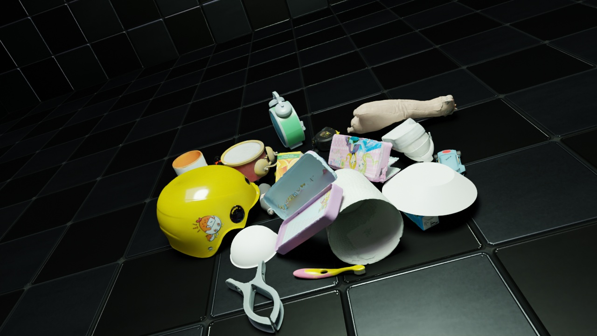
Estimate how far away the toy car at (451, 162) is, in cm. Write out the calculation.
Opposite edges: (433, 155), (465, 171)
Actual size across the line of sight ≈ 7.6 cm
Size in the image = √((465 - 433)² + (171 - 155)²) = 36 px
Focal length ≈ 430 px
Distance = focal length · actual size / size in the image = 430 · 7.6 / 36 = 90.8 cm
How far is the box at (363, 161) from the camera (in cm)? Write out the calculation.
Opposite edges: (328, 156), (398, 169)
Actual size across the line of sight ≈ 16.0 cm
Size in the image = √((398 - 328)² + (169 - 156)²) = 71 px
Distance = focal length · actual size / size in the image = 430 · 16.0 / 71 = 96.9 cm
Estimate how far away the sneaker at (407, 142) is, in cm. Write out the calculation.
Opposite edges: (394, 128), (433, 159)
Actual size across the line of sight ≈ 11.4 cm
Size in the image = √((433 - 394)² + (159 - 128)²) = 50 px
Distance = focal length · actual size / size in the image = 430 · 11.4 / 50 = 98.0 cm
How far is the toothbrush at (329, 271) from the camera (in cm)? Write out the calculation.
Opposite edges: (293, 274), (365, 270)
Actual size across the line of sight ≈ 13.0 cm
Size in the image = √((365 - 293)² + (274 - 270)²) = 72 px
Distance = focal length · actual size / size in the image = 430 · 13.0 / 72 = 77.6 cm
